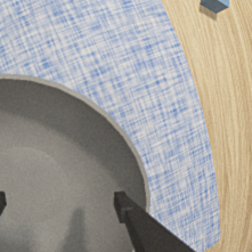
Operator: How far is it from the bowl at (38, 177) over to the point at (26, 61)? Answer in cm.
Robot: Roughly 10.3 centimeters.
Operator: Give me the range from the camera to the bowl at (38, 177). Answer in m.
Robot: Around 0.171 meters.
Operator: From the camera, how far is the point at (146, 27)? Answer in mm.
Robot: I'd say 180 millimeters.
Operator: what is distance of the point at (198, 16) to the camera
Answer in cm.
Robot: That's 19.4 centimeters.
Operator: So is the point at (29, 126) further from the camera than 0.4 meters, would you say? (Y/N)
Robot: N
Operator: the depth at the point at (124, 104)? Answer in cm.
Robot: Estimated at 18.5 centimeters.
